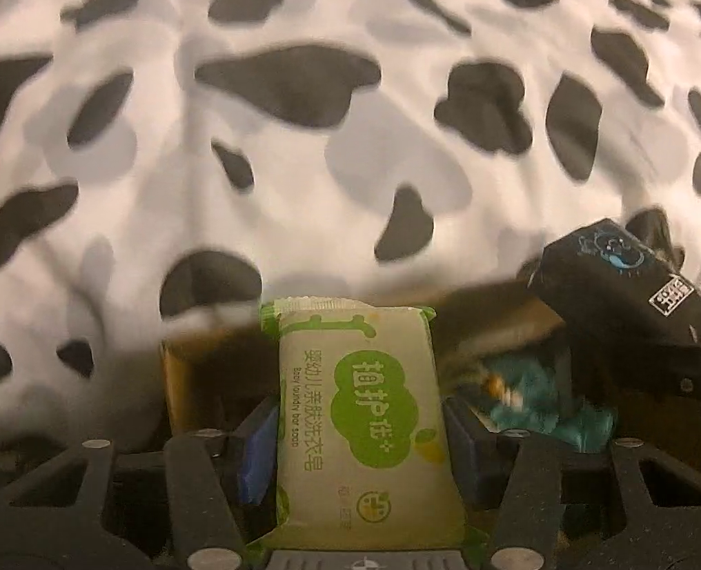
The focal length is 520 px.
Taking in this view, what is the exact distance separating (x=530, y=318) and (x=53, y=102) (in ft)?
0.95

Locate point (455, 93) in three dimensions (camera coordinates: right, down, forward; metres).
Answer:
(0.062, -0.116, 0.290)

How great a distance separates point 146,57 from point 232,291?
0.499ft

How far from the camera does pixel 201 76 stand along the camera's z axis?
26.6 cm

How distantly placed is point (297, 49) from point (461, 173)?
4.96 inches

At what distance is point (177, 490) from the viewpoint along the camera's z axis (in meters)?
0.08

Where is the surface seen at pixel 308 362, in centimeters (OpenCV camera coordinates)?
(-1.2, 2.3, 14.9)

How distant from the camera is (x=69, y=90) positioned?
9.55 inches

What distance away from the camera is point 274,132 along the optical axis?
10.14 inches

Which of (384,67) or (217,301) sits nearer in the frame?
(217,301)

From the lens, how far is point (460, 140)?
277mm

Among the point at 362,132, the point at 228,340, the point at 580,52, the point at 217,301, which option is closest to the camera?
the point at 228,340

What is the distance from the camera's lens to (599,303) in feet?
0.57

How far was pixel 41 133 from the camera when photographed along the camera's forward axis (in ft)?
0.75

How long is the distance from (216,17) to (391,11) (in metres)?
0.12

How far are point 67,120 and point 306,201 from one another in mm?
138

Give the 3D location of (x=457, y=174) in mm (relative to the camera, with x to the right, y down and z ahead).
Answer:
(58, -60, 272)

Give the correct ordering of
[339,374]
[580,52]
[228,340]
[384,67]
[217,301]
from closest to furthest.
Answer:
[339,374], [228,340], [217,301], [384,67], [580,52]

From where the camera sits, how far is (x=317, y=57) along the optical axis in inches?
11.34

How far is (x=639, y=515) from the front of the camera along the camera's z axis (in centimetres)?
6.4

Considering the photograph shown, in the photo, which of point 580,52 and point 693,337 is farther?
point 580,52

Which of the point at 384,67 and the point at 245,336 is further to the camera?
the point at 384,67

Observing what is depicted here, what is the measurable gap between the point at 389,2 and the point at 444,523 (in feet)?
1.09
